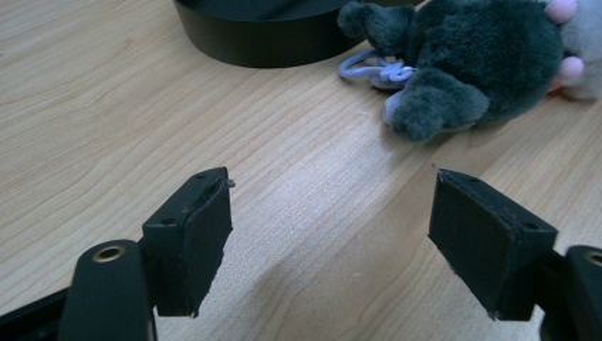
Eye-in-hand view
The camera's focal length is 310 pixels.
Does point (x=491, y=183) fall at a range of less than 77 mm from the camera? (Y/N) Answer: N
Identify the one closer to the camera: point (x=531, y=297) or point (x=523, y=127). Answer: point (x=531, y=297)
Tell me how far into the scene point (x=341, y=213) sits, measured from the camera. Measure in millimetres. Number only. Answer: 133
What's the z-distance of point (x=44, y=256) from the camera? Measure in millimetres. Number only. Answer: 133
At what distance from the camera does point (x=568, y=196) appear? Measure in millimetres. Number only. Answer: 130
What depth would a depth sensor at the camera report for point (x=534, y=168)? Measure in millimetres. Number only. Answer: 139
